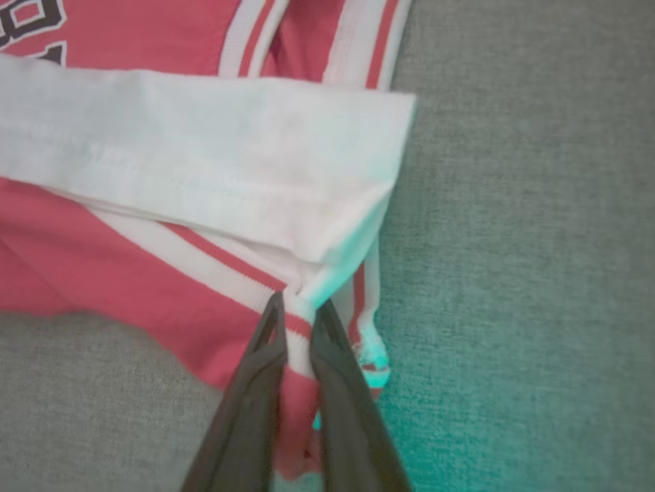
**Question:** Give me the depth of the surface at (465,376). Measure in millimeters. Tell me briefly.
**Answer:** The range from the camera to the surface at (465,376) is 95 millimeters.

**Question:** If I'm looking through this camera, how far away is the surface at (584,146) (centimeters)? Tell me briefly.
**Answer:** The range from the camera to the surface at (584,146) is 10.3 centimeters.

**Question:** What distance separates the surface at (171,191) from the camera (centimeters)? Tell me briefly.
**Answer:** In camera coordinates, the surface at (171,191) has a depth of 9.7 centimeters.

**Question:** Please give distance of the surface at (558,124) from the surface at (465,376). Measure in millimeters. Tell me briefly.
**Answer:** The estimated distance from the surface at (465,376) to the surface at (558,124) is 77 millimeters.

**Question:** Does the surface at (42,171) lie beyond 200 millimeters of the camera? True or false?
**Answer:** false

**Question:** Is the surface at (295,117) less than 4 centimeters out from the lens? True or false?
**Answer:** false

